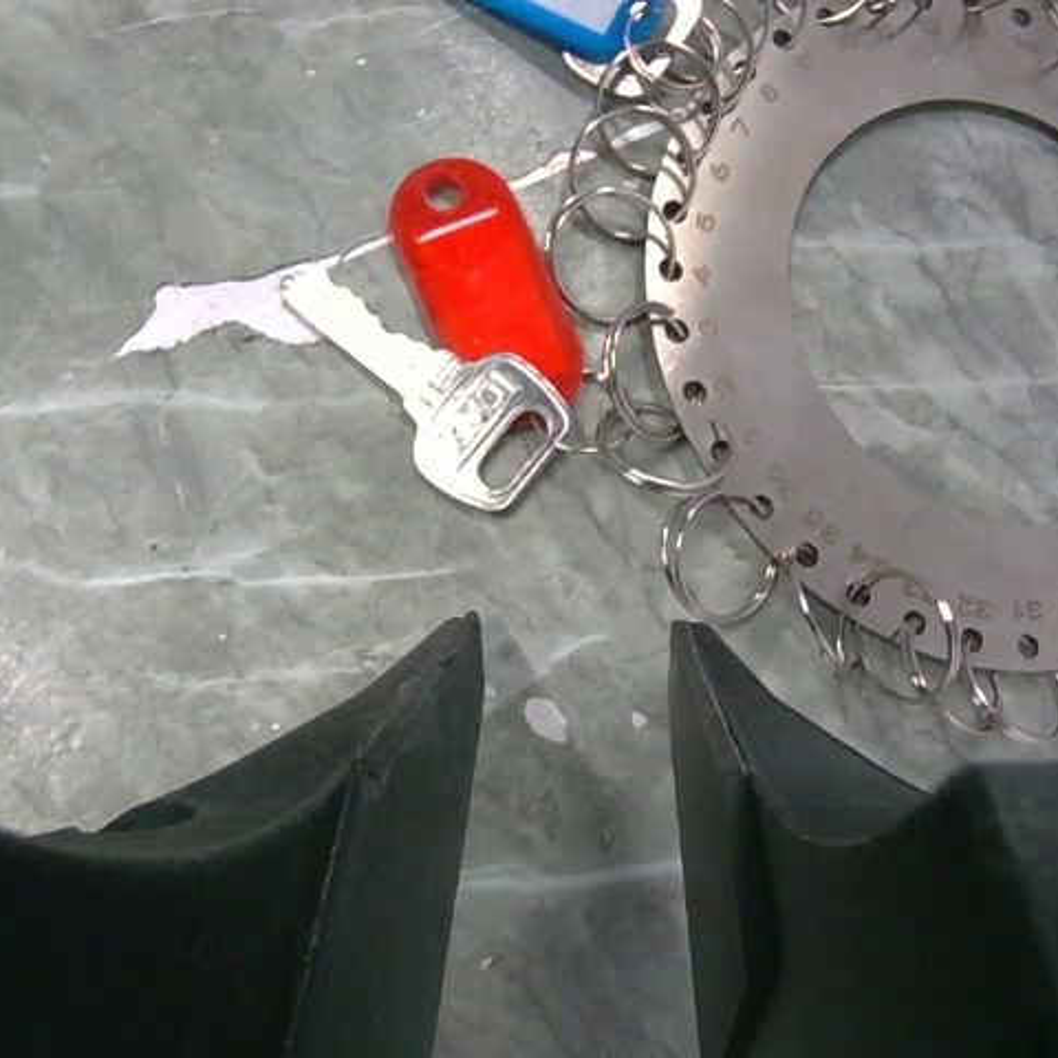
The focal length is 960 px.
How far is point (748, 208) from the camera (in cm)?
17.7
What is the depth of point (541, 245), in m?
0.170
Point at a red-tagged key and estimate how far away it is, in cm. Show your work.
Location: (477, 270)
Opposite edges: (425, 315), (544, 260)
Size in the image = √((544 - 425)² + (315 - 260)²) = 131 px
Real size ≈ 2.2 cm
Depth = focal length × real size / size in the image = 960 × 2.2 / 131 = 16.1 cm
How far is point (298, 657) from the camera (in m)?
0.149
